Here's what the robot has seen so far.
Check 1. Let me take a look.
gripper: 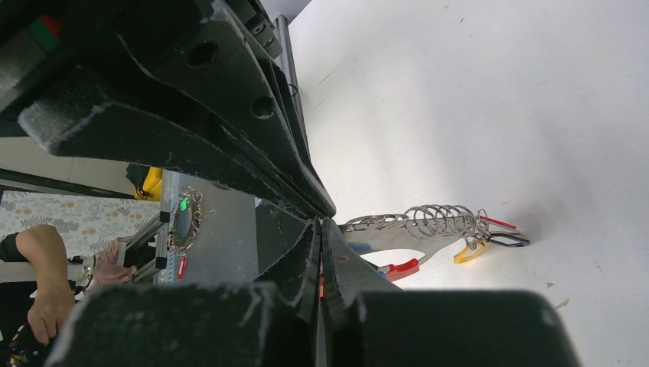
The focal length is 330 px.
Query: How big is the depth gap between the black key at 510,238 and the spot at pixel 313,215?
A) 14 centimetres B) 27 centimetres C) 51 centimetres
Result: A)
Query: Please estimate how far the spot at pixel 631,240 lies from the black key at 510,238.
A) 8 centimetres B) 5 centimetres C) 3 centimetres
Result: A)
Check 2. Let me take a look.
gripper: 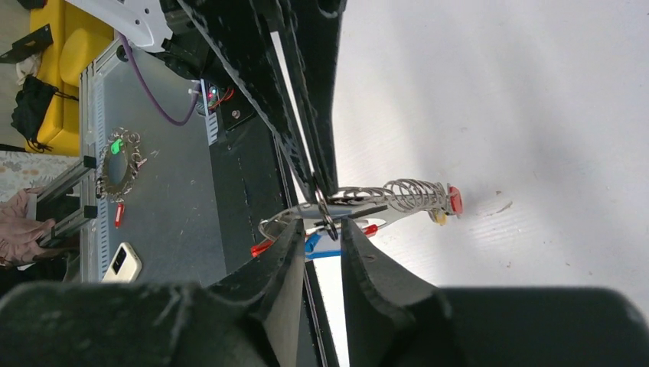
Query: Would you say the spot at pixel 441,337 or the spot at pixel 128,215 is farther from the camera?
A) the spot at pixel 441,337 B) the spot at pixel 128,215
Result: B)
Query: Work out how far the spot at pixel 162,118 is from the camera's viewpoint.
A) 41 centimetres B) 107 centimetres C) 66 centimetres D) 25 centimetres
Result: C)
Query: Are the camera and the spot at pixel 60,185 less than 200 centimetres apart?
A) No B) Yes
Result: B)
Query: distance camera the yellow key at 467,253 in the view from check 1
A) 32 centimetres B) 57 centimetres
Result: A)
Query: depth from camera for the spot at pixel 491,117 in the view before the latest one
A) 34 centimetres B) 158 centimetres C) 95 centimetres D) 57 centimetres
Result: A)
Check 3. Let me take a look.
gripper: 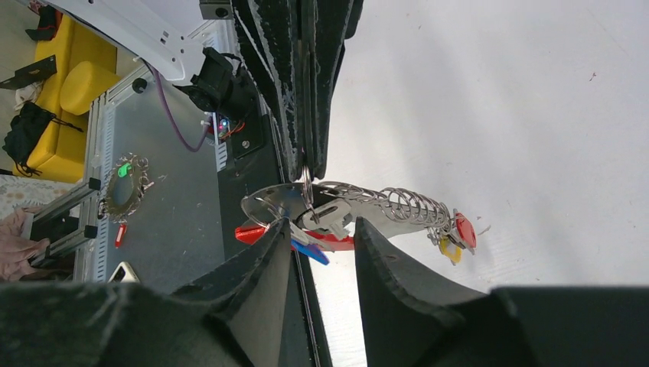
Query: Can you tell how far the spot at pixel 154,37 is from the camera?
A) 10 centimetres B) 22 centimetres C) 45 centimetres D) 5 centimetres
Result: C)
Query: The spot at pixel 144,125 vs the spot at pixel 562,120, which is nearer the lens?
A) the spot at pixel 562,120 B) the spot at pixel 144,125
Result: A)
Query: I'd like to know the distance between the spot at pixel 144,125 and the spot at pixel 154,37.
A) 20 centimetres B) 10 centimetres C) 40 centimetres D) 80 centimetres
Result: C)
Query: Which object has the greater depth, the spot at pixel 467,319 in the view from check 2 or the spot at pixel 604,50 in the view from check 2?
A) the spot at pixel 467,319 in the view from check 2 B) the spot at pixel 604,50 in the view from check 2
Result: B)
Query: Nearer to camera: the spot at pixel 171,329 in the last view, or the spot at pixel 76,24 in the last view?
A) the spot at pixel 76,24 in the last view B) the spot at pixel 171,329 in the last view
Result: B)
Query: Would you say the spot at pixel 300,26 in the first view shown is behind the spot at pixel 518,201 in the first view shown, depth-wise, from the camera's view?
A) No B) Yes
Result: B)
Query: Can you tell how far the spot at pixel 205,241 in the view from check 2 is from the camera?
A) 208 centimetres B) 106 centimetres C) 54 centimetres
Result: C)
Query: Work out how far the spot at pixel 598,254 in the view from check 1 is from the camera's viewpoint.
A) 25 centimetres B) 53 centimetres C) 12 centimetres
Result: A)
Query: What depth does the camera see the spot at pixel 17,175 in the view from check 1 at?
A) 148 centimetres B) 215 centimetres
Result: B)
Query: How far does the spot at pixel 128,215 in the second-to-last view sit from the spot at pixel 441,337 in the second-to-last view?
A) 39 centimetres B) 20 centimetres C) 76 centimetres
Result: C)
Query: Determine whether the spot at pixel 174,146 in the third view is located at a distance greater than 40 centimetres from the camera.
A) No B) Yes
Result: B)
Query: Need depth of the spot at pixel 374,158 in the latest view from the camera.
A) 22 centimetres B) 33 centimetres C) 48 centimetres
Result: C)
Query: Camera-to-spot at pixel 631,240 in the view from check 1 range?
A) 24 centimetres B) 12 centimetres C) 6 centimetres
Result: A)
